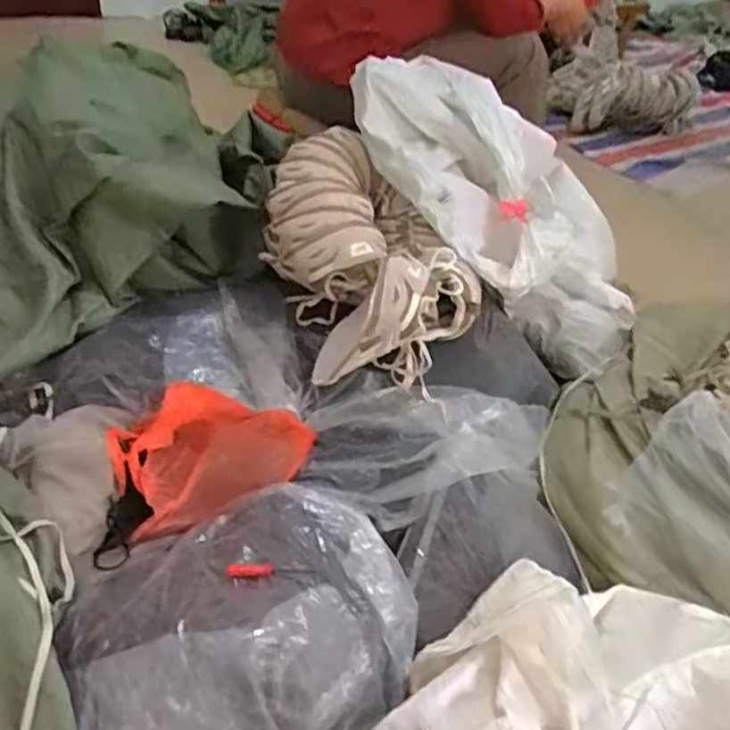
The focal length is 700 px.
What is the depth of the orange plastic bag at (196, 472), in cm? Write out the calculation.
Opposite edges: (118, 495), (292, 413)
True size: about 26.0 cm
Size in the image = sqrt((292 - 118)^2 + (495 - 413)^2) = 192 px
Distance from the camera = focal length * true size / size in the image = 700 * 26.0 / 192 = 94.8 cm
